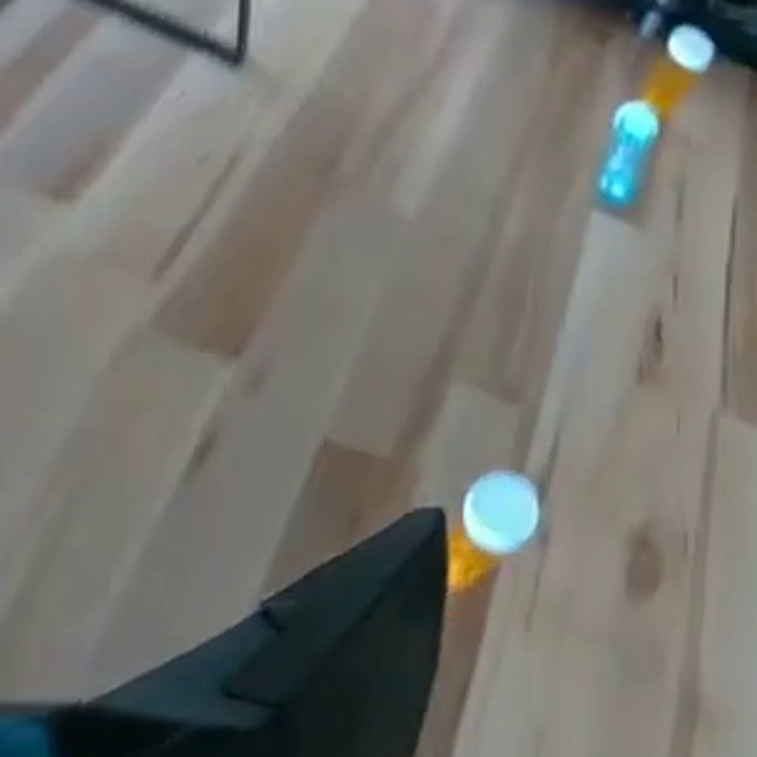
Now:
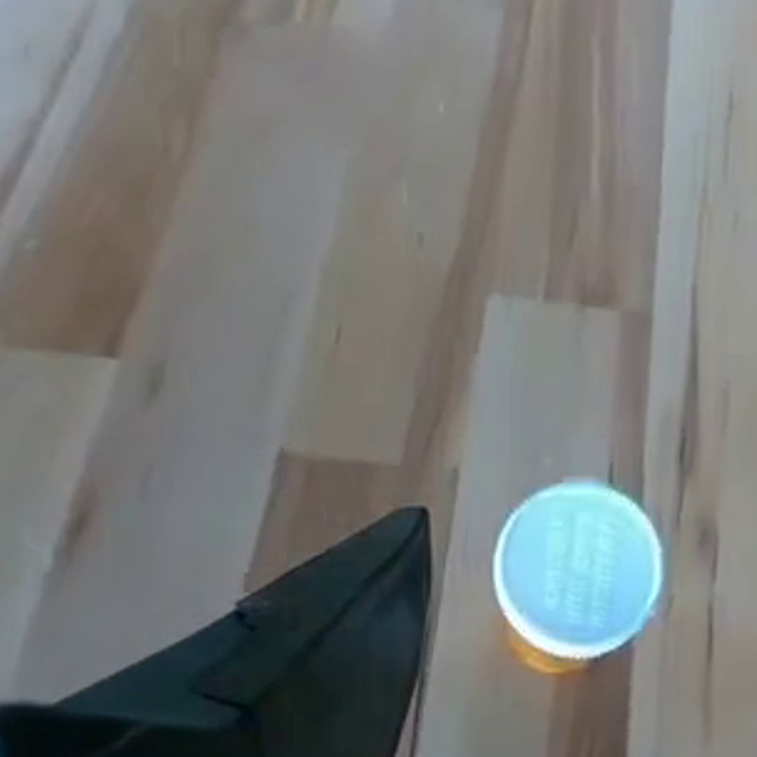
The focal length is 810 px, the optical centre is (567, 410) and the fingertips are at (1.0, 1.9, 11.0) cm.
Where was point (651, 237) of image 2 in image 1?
[546, 372]
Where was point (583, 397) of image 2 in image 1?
[494, 449]
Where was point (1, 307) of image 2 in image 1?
[170, 312]
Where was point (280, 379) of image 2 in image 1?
[329, 397]
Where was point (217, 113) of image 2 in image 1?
[315, 230]
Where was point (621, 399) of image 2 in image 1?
[513, 458]
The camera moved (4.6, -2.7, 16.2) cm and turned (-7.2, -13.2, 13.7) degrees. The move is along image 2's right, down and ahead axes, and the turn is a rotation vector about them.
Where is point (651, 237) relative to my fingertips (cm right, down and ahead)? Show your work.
Match in image 1: (546, 372)
Lens distortion: small
With the camera's turn undone = (546, 372) rotated by (7.2, 13.2, -13.7) degrees = (713, 251)
Shift in x = 713 − 651 = 62 px
Pixels from centre = 713 − 567 = 146 px
Depth = (focal length × move right − pixels from centre × move ahead) / shift = (810 × 4.6 − 146 × 16.2) / 62 = (3726 − 2365.2) / 62 = 1360.8 / 62 = 21.9 cm
Right of the camera = (x − centre x) × depth / focal length = (651 − 567) × 21.9 / 810 = 2.3 cm
Down from the camera = (y − centre y) × depth / focal length = (237 − 410) × 21.9 / 810 = -4.7 cm
From the fingertips = (right, down, depth) − fingertips = (2.3, -4.7, 21.9) − (1.0, 1.9, 11.0) = (1.3, -6.6, 10.9) cm
Between the fingers? no
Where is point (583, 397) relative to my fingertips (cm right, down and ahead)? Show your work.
Match in image 1: (494, 449)
Lens distortion: small
With the camera's turn undone = (494, 449) rotated by (7.2, 13.2, -13.7) degrees = (679, 341)
Shift in x = 679 − 583 = 96 px
Pixels from centre = 679 − 567 = 112 px
Depth = (focal length × move right − pixels from centre × move ahead) / shift = (810 × 4.6 − 112 × 16.2) / 96 = (3726 − 1814.4) / 96 = 1911.6 / 96 = 19.9 cm
Right of the camera = (x − centre x) × depth / focal length = (583 − 567) × 19.9 / 810 = 0.4 cm
Down from the camera = (y − centre y) × depth / focal length = (397 − 410) × 19.9 / 810 = -0.3 cm
From the fingertips = (right, down, depth) − fingertips = (0.4, -0.3, 19.9) − (1.0, 1.9, 11.0) = (-0.6, -2.2, 8.9) cm
Between the fingers? no
